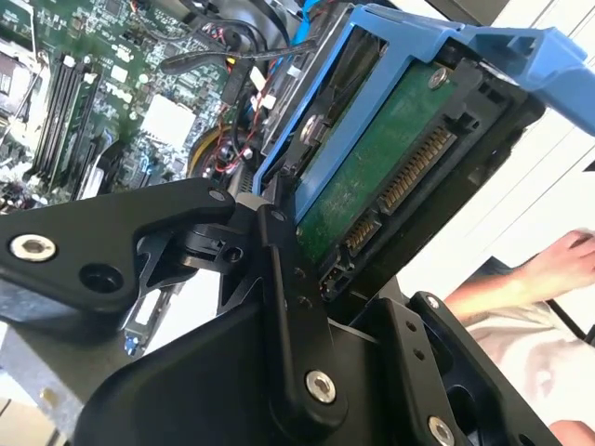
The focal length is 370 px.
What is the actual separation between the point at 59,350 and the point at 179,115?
35.3cm

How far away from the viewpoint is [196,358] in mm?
66

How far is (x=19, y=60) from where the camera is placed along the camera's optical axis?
0.352 metres

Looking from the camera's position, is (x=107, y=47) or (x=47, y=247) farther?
(x=107, y=47)

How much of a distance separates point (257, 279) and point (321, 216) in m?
0.039

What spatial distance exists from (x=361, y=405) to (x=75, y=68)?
0.399 meters

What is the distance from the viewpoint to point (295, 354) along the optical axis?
69 millimetres

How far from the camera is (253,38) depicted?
13.58 inches

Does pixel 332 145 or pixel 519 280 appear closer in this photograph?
pixel 332 145

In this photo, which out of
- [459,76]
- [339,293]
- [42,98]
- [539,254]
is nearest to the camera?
[459,76]

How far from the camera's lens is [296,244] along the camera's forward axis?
0.338ft

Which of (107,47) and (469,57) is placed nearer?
(469,57)

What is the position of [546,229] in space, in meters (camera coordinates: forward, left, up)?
(0.561, -0.385, -0.012)

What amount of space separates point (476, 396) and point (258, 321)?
0.201ft

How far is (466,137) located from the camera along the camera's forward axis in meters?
0.087

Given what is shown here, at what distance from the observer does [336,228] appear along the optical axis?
115 millimetres

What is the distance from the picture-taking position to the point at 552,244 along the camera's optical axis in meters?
0.587

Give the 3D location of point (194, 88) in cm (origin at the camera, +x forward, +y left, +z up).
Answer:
(36.9, 10.2, 13.4)

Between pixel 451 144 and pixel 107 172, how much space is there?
0.346 metres

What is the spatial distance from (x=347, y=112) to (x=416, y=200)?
0.172 feet

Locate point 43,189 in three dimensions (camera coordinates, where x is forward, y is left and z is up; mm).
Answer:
(411, 285, 37)

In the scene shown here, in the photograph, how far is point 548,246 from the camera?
0.587m

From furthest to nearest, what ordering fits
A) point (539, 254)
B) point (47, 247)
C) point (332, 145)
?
point (539, 254) → point (332, 145) → point (47, 247)
